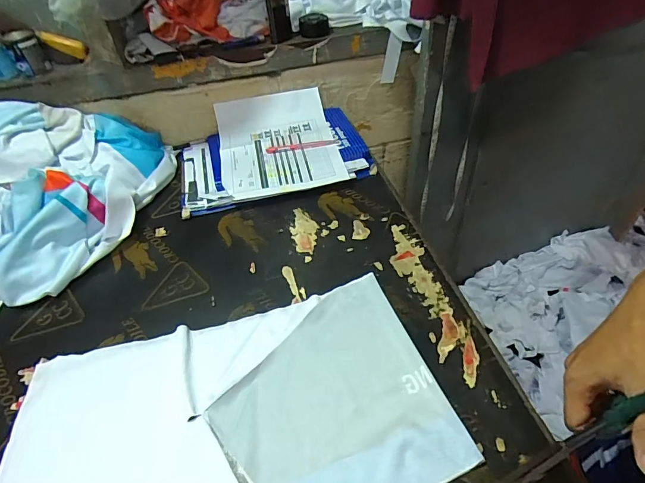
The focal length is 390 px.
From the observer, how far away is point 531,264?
123.2 centimetres

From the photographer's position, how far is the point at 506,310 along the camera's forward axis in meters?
1.194

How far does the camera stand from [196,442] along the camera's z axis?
1.276ft

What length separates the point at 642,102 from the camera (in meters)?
0.955

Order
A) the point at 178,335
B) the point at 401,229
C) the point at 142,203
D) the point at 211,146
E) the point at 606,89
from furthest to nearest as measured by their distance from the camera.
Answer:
the point at 606,89 > the point at 211,146 > the point at 142,203 > the point at 401,229 > the point at 178,335

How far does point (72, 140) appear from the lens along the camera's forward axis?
64.6cm

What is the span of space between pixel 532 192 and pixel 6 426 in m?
1.197

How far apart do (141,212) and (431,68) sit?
60.0cm

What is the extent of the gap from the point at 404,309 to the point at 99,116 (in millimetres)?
633

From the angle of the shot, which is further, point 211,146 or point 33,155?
point 211,146

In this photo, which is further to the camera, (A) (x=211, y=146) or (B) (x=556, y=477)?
(A) (x=211, y=146)

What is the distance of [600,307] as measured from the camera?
3.705 ft

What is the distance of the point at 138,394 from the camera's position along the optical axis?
43.2 cm

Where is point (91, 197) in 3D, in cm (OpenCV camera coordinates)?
(-34.7, -6.6, 58.4)

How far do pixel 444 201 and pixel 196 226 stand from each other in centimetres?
64.8

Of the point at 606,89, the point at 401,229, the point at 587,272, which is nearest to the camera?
the point at 401,229

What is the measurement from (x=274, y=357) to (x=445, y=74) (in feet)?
2.137

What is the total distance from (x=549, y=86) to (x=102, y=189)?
910mm

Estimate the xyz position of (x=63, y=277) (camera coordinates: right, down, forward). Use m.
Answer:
(-0.367, 0.051, 0.550)

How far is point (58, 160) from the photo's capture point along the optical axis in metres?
0.616

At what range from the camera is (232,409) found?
0.412 meters

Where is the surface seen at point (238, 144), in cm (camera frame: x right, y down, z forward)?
(-16.0, -18.5, 74.4)

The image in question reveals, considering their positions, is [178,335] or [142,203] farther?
[142,203]
